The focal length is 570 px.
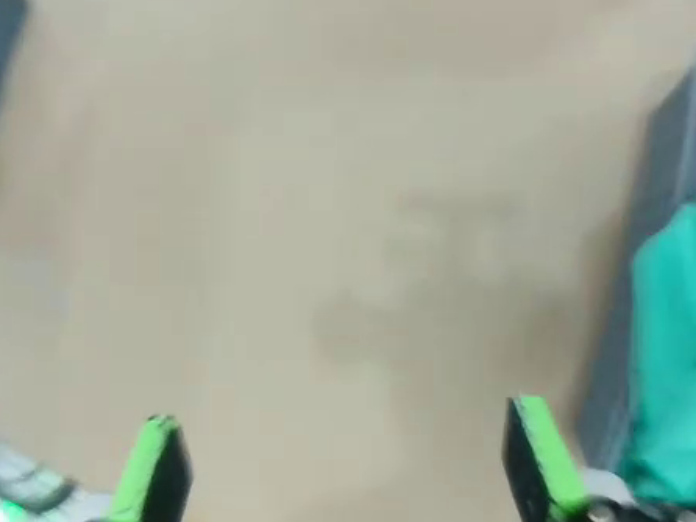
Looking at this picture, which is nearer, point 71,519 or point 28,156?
point 28,156

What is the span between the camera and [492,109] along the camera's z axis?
1.360 feet

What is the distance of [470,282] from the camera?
408 millimetres

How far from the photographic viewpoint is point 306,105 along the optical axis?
0.45 metres

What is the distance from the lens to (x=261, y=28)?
46.1 cm

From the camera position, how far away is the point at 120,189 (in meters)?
0.48

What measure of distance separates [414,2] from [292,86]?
4.84 inches

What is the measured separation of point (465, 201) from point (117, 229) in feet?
0.98

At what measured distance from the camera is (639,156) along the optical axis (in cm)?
39.0

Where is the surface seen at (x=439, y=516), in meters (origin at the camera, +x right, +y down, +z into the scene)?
(0.069, 0.195, 0.398)

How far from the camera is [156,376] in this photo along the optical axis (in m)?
0.46

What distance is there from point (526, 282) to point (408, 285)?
0.288 ft

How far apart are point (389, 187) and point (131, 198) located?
8.91 inches

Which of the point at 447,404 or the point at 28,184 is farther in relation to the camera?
the point at 28,184

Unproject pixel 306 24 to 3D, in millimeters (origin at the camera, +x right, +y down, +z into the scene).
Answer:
(-36, -201, 452)

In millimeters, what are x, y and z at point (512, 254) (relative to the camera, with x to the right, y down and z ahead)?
(120, -5, 403)

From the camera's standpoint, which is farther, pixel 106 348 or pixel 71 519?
pixel 71 519

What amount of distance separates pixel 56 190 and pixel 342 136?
283 millimetres

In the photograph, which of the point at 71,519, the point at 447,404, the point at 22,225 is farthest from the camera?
the point at 71,519

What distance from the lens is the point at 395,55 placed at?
1.423 ft

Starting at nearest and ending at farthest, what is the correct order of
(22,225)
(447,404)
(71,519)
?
1. (447,404)
2. (22,225)
3. (71,519)

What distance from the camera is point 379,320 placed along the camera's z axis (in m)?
0.42

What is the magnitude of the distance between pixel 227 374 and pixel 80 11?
15.99 inches
